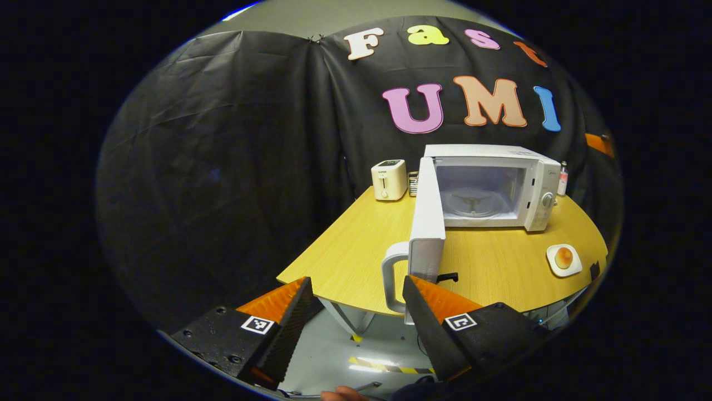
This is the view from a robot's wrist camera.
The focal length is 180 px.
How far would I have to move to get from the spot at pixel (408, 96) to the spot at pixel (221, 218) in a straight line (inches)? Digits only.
37.5

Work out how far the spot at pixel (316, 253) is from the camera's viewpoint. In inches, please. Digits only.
18.7

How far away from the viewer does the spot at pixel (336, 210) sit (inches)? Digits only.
38.2

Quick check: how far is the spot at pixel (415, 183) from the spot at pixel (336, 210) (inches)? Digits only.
18.9

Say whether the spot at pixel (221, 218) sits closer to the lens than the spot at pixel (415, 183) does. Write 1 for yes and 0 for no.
1

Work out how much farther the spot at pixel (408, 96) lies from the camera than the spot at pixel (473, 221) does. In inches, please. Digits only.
9.9

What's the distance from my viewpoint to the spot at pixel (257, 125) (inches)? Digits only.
20.4

